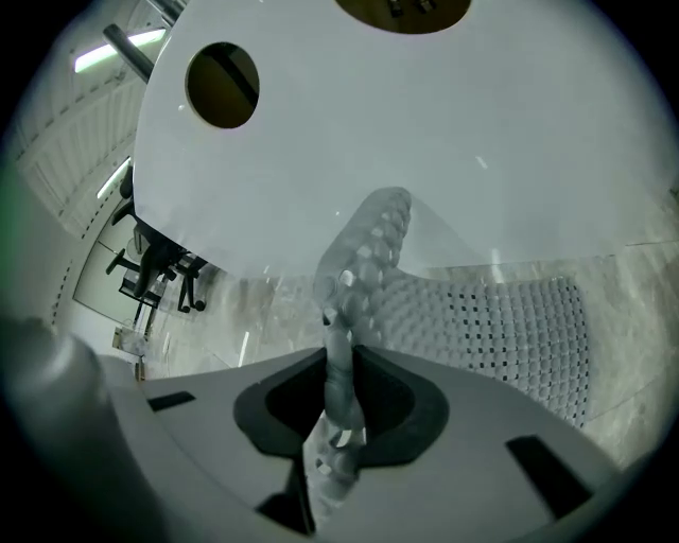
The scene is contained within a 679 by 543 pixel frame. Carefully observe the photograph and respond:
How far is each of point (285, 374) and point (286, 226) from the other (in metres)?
0.291

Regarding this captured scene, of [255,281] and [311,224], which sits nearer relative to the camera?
[311,224]

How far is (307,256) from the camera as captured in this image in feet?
1.340

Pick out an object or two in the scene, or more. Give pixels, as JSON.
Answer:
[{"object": "bath mat", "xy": [510, 317]}]

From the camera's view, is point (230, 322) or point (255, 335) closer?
point (255, 335)

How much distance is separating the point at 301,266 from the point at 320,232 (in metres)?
0.196

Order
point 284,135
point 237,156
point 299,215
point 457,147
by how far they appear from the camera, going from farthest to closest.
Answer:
point 299,215 → point 237,156 → point 284,135 → point 457,147

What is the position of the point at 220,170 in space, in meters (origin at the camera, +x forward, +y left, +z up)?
(0.191, 0.194, 0.159)

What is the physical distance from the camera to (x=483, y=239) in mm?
227

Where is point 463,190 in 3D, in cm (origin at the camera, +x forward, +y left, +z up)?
(16.5, -15.4, 10.3)

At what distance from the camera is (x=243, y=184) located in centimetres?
21.6

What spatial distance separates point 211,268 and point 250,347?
0.962 meters

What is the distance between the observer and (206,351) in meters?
0.655

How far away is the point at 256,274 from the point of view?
0.626 metres

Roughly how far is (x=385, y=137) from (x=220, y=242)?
19.91 inches

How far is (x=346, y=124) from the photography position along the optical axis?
0.131 m

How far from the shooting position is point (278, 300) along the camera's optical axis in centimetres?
55.0

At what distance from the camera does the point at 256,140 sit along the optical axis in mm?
152
